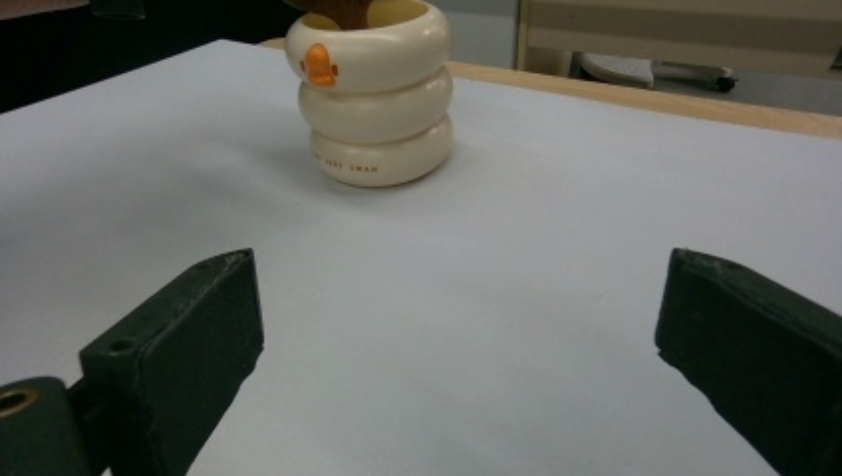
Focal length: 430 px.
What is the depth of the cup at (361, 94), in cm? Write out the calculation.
Real size ≈ 9.6 cm
Edge pixels: (298, 97), (451, 91)
Apparent size = √((451 - 298)² + (97 - 91)²) = 153 px
Depth = focal length × real size / apparent size = 430 × 9.6 / 153 = 27.0 cm
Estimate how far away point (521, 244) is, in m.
0.240
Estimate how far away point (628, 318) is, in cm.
19.7
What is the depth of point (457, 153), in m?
0.321
